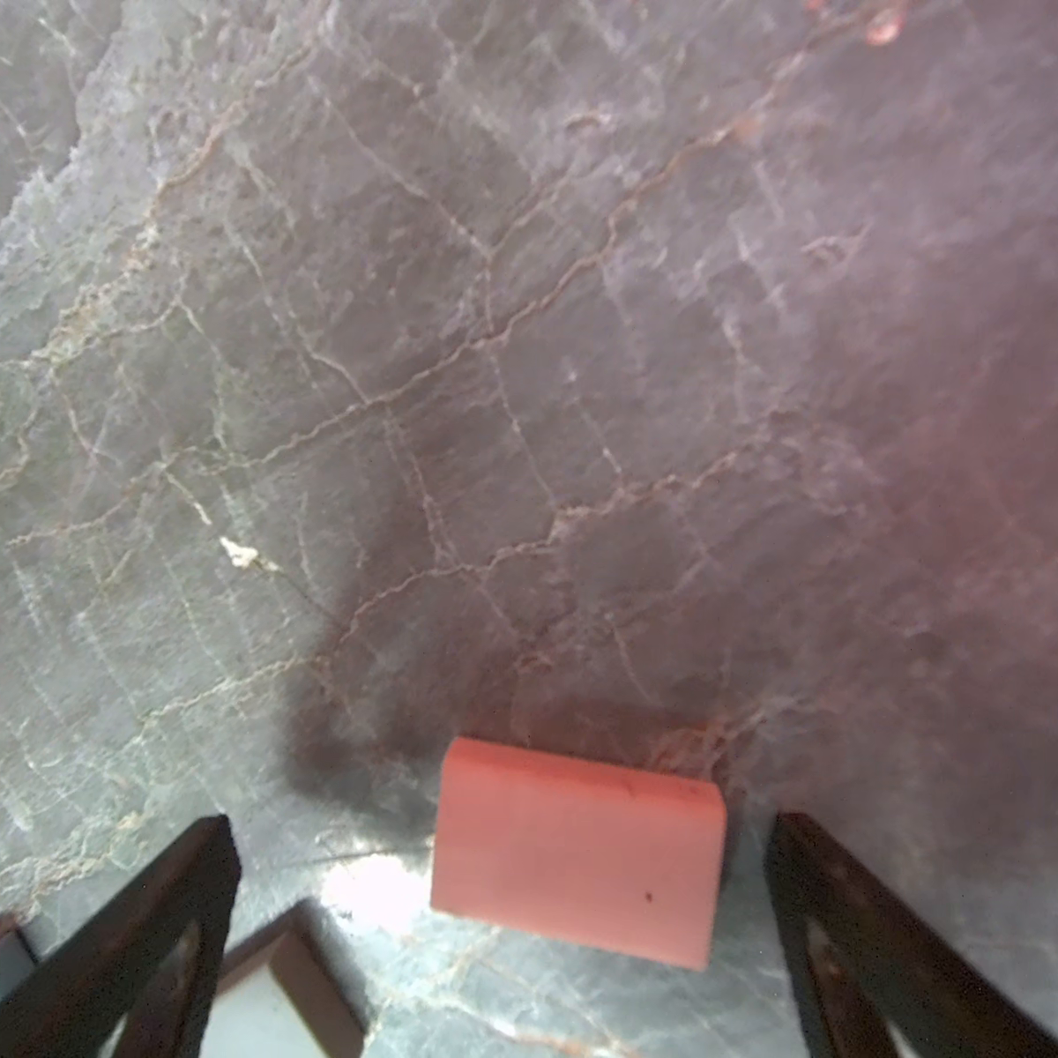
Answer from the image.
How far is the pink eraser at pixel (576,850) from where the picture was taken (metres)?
That's 0.094 m.

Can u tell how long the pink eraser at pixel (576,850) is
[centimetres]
Probably 4.4 cm.

